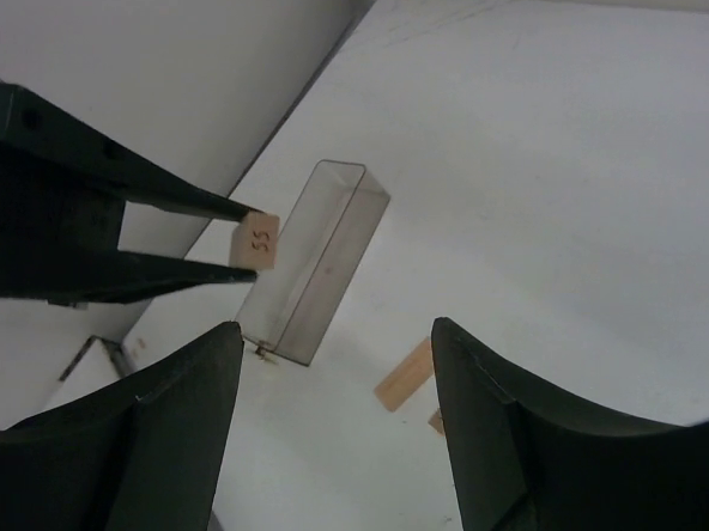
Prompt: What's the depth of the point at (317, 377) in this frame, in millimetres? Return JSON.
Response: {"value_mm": 506}

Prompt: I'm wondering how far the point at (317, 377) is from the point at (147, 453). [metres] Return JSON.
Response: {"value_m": 0.434}

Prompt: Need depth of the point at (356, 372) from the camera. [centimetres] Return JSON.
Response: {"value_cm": 48.2}

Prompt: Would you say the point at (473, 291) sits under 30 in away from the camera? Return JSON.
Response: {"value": true}

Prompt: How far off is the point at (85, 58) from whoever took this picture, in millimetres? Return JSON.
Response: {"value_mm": 612}

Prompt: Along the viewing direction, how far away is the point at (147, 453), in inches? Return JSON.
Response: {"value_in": 3.2}

